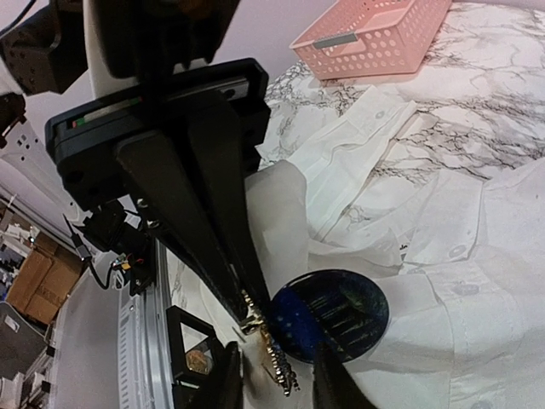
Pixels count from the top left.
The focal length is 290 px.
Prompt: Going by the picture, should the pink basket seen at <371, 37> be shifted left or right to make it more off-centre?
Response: right

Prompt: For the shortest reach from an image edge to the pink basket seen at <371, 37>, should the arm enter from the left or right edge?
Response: right

